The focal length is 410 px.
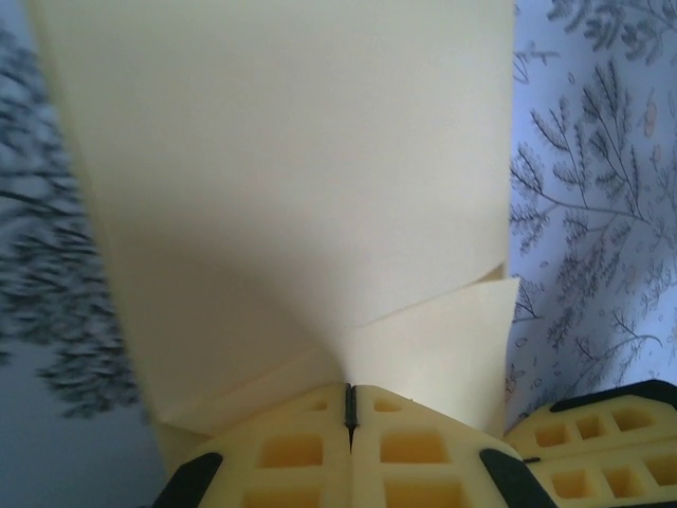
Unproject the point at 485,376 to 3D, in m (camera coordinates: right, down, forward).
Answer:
(0.045, 0.038, 0.129)

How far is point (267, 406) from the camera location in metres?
0.08

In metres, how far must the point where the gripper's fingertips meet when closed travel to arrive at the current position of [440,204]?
0.05

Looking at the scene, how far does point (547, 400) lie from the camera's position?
0.515 feet

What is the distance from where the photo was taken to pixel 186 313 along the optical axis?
71 mm

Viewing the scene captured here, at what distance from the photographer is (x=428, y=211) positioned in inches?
4.04

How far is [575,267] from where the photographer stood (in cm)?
15.3

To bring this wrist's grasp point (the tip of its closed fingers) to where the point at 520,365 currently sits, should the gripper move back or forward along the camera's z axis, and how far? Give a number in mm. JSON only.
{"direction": "forward", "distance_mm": 47}

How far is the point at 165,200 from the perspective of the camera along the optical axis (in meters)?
0.07

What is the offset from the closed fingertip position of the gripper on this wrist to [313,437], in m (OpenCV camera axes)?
(-0.007, -0.003, -0.024)

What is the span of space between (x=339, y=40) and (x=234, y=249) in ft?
0.15

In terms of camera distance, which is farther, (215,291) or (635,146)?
(635,146)

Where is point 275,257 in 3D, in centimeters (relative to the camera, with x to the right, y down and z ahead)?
(-1.3, 0.1, 8.0)

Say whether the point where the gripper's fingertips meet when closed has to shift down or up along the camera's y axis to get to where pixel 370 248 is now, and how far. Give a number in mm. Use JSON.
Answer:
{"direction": "up", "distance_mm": 36}

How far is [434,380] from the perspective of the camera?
4.49 inches

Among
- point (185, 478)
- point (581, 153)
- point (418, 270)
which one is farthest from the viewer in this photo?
point (581, 153)

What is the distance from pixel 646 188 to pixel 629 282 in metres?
0.04

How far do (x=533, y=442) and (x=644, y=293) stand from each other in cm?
11.6

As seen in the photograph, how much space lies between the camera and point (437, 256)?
0.11 metres

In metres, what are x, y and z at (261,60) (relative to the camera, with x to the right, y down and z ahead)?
(-0.014, -0.034, 0.072)

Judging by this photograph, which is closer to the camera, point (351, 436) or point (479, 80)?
point (351, 436)

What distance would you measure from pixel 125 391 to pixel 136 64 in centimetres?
5.2

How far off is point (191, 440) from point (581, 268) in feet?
0.48

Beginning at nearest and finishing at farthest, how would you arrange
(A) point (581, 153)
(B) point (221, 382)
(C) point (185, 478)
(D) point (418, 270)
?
(C) point (185, 478) < (B) point (221, 382) < (D) point (418, 270) < (A) point (581, 153)

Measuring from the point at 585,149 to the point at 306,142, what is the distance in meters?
0.11

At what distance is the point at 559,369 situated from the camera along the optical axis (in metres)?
0.16

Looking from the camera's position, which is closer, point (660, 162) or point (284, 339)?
point (284, 339)
